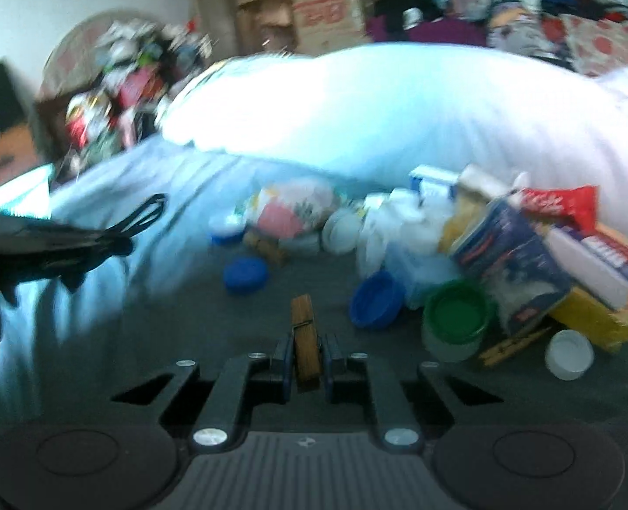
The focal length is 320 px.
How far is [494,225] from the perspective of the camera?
177 mm

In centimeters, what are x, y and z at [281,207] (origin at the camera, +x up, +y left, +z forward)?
(4.2, 2.9, 29.0)

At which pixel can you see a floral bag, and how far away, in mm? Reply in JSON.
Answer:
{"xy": [291, 213], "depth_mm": 286}

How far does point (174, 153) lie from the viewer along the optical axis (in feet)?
2.470

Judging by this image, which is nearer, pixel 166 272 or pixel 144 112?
pixel 166 272

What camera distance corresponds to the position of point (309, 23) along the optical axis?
149.0cm

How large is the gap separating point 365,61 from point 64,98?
78.44 inches

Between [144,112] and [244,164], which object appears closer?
[244,164]

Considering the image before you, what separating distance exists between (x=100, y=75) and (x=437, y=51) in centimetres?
218.6

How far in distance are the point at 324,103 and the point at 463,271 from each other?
0.351 m

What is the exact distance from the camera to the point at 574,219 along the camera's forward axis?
169mm

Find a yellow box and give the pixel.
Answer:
[593, 314]

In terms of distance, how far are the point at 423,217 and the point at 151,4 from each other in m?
2.872

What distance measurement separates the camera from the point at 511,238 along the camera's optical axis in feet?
0.555

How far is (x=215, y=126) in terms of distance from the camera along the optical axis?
26.10 inches

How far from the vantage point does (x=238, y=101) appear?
0.599m

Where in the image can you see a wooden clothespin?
(304,331)

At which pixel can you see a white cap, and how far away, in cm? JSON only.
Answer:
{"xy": [569, 353], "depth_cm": 14.5}

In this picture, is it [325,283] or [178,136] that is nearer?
[325,283]

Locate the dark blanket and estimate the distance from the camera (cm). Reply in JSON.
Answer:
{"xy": [173, 331], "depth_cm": 23.2}

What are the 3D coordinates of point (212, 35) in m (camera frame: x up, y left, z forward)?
(1.749, 0.798, 2.059)

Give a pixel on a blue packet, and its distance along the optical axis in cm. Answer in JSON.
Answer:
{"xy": [519, 261], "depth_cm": 16.5}

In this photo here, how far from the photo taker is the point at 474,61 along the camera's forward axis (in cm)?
30.3
